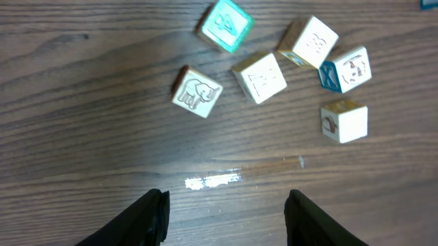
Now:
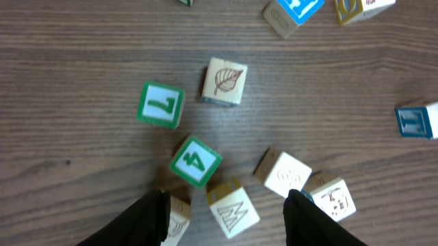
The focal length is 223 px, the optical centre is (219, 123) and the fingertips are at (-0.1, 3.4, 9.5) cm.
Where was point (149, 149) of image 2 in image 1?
[171, 21]
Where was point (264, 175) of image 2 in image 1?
[291, 44]
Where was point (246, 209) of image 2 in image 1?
[274, 75]
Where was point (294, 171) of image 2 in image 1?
[321, 36]
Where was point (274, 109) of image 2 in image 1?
out of view
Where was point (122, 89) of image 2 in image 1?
out of view
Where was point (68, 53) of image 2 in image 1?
out of view
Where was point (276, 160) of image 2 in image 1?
[304, 25]
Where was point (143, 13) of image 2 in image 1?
out of view
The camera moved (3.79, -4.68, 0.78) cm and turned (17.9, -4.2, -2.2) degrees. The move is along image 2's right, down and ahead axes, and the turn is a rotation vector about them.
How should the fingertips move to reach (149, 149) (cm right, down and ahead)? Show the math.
In image 1: (171, 21)
Lens distortion: small
With the camera's turn undone = (171, 21) rotated by (-17.9, 4.2, 2.2) degrees = (194, 96)
Shift in y = 96 - 149 = -53 px
Pixels from centre = 96 - 123 = -27 px
Depth = (focal length · move down - pixels from centre · move ahead) / shift = (223 · (-4.68) - (-27) · 0.78) / (-53) = (-1043.64 - (-21.06)) / (-53) = -1022.58 / (-53) = 19.3 cm
Right of the camera = (x - centre x) · depth / focal length = (149 - 219) · 19.3 / 223 = -6.1 cm
Down from the camera = (y - centre y) · depth / focal length = (149 - 123) · 19.3 / 223 = 2.3 cm
Offset = (right, down, depth) - fingertips = (-6.1, 2.3, 19.3) - (-0.1, 3.4, 9.5) = (-6.0, -1.1, 9.8) cm
Between the fingers? no
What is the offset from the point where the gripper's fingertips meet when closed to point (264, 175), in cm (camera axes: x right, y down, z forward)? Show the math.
In image 1: (291, 44)
Lens distortion: small
With the camera's turn undone = (291, 44) rotated by (-17.9, 4.2, 2.2) degrees = (307, 119)
Shift in y = 119 - 175 = -56 px
Pixels from centre = 119 - 123 = -4 px
Depth = (focal length · move down - pixels from centre · move ahead) / shift = (223 · (-4.68) - (-4) · 0.78) / (-56) = (-1043.64 - (-3.12)) / (-56) = -1040.52 / (-56) = 18.6 cm
Right of the camera = (x - centre x) · depth / focal length = (264 - 219) · 18.6 / 223 = 3.8 cm
Down from the camera = (y - centre y) · depth / focal length = (175 - 123) · 18.6 / 223 = 4.3 cm
Offset = (right, down, depth) - fingertips = (3.8, 4.3, 18.6) - (-0.1, 3.4, 9.5) = (3.9, 0.9, 9.1) cm
Between the fingers? no
